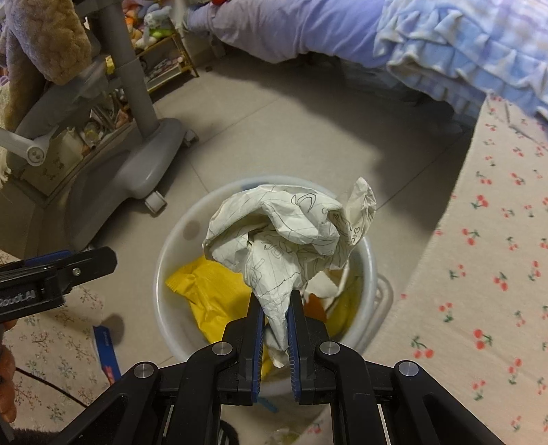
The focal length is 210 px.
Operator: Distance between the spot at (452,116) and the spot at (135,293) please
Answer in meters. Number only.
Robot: 1.153
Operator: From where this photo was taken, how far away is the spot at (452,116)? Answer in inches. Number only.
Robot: 23.4
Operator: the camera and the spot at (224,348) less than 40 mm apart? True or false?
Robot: false
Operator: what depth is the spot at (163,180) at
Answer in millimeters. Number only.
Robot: 818
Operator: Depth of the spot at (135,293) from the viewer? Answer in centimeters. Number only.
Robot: 59.6
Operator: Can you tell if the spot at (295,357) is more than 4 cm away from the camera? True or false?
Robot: true
